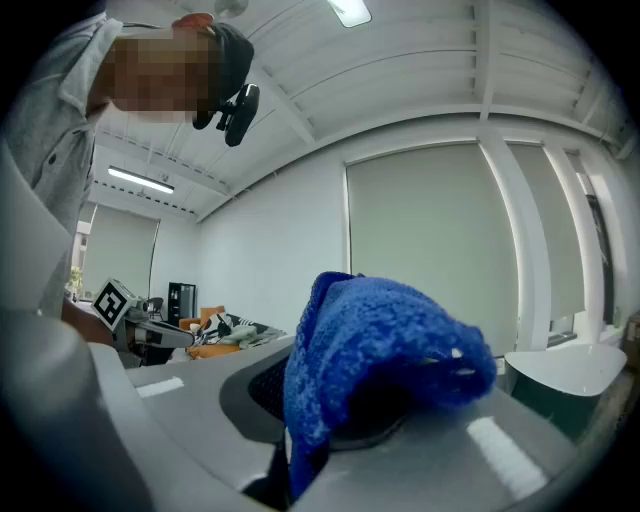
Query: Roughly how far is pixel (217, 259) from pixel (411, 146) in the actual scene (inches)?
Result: 133 in
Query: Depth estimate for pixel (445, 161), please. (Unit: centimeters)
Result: 110 cm
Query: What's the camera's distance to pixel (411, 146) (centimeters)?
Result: 128 cm
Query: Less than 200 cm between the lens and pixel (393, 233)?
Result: yes
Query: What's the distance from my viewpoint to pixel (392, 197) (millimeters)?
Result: 1328 mm
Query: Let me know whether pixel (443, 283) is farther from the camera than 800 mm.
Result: yes
